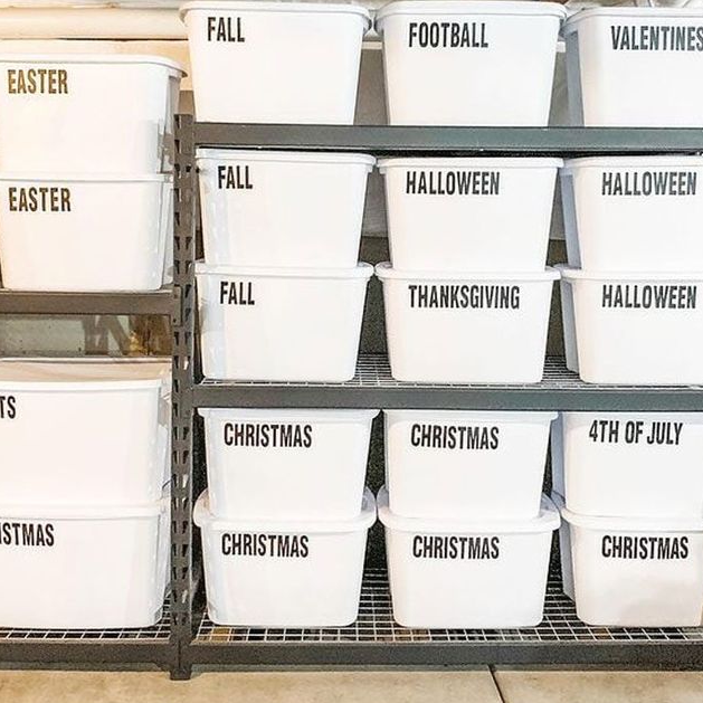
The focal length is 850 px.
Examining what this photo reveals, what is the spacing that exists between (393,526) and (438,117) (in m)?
1.02

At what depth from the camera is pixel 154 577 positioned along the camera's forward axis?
222 cm

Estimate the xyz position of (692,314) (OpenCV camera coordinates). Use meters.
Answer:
(0.83, -0.09, 2.07)

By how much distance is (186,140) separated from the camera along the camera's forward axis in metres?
1.96

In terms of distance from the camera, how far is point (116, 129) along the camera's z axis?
204 cm

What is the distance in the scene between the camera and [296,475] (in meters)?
2.14

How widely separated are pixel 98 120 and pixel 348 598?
134 centimetres

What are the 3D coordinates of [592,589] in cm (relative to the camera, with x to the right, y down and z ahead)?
(62, 61, 220)

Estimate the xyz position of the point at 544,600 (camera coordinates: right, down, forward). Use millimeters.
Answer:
(539, 695, 2383)

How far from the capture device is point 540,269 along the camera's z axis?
6.84 ft

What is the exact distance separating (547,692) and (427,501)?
545mm

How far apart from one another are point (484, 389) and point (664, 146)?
27.9 inches

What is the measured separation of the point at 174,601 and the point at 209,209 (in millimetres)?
969

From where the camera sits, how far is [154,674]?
2.17 metres

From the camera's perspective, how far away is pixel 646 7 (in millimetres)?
2181

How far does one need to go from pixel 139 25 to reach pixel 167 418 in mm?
1179

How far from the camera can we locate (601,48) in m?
2.01

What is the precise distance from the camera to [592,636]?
2.24 meters
